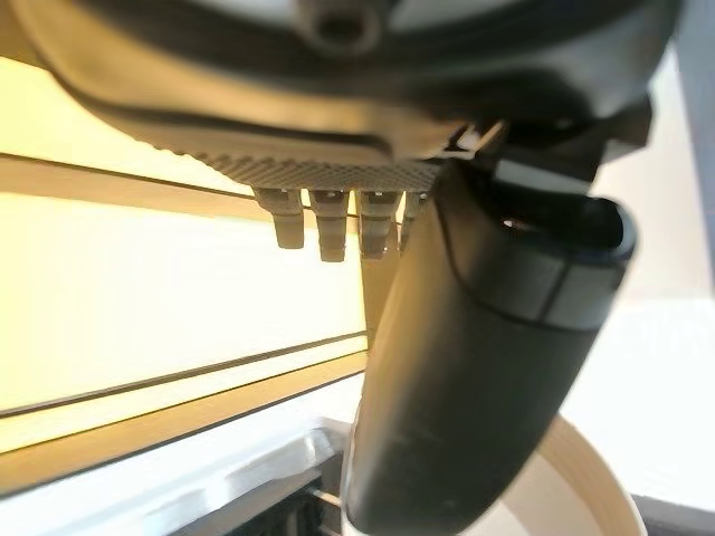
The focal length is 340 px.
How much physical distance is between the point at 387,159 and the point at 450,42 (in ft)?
0.084

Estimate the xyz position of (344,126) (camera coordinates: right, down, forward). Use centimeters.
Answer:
(-0.5, -2.9, 6.4)

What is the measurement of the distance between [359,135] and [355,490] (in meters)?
0.097

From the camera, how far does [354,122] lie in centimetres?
6.3

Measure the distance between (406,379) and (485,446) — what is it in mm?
23

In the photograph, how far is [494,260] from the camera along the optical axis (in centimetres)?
5.4

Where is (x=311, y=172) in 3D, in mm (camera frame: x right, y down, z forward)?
(-15, -27, 83)

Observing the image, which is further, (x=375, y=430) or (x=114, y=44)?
(x=375, y=430)

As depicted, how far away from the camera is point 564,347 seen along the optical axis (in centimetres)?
6.1

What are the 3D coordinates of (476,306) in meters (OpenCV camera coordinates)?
(0.017, 0.004, 0.057)

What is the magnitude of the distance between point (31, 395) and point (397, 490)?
1.399ft

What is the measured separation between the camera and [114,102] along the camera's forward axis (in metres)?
0.061

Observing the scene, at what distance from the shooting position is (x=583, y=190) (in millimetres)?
53

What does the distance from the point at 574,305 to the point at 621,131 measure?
28 millimetres

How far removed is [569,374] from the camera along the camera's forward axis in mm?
67

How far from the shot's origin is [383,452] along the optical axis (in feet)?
0.288

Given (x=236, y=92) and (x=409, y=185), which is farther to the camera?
(x=409, y=185)

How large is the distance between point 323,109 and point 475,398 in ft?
0.202

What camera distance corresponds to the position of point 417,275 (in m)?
0.068

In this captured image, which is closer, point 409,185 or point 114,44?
point 114,44

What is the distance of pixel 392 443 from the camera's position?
85mm
